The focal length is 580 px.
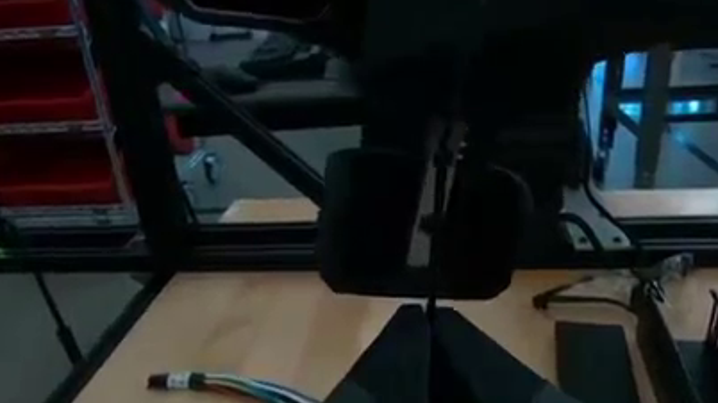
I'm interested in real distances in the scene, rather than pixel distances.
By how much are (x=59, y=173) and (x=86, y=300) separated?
173.0 cm

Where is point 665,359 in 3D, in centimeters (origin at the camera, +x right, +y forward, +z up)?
(20.6, 37.3, -10.6)

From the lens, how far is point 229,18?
159mm

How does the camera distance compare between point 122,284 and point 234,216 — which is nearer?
point 122,284

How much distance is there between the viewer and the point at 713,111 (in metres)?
2.30

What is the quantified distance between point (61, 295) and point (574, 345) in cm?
52.9

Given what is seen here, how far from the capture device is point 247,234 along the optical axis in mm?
608

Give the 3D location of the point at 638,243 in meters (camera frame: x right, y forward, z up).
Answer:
(0.258, 0.520, -0.039)

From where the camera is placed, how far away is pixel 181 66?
503 millimetres

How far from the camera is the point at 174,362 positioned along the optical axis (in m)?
0.45

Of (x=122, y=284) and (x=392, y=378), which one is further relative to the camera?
(x=122, y=284)

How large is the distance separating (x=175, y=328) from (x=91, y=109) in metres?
1.79

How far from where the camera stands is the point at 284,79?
948mm

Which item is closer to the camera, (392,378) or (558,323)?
(392,378)

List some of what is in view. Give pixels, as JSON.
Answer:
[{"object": "ziptie", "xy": [433, 232]}]

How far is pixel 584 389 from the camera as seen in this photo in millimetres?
378

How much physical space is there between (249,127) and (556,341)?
12.52 inches

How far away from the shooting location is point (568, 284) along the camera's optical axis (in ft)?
1.56
